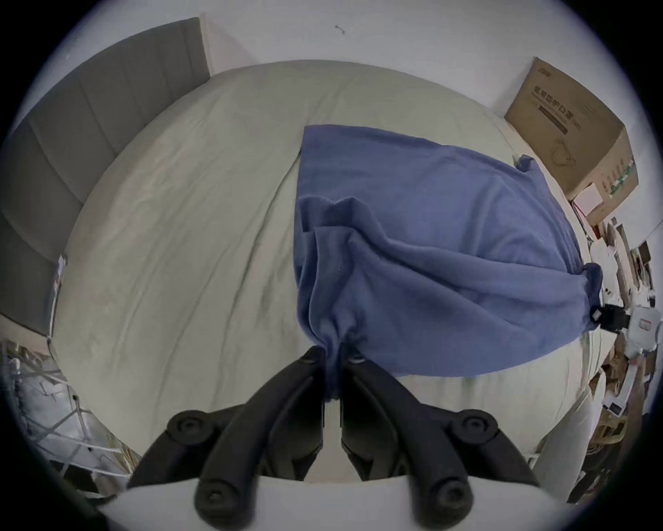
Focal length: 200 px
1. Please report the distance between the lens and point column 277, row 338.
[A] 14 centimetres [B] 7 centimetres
[A] 14 centimetres
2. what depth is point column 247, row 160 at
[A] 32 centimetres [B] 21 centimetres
[B] 21 centimetres
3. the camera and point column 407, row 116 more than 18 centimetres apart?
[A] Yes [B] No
[A] Yes
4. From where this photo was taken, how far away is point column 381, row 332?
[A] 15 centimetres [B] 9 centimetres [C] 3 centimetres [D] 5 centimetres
[A] 15 centimetres
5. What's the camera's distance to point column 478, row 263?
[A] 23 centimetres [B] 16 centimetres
[B] 16 centimetres
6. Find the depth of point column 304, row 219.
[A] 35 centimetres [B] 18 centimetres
[B] 18 centimetres
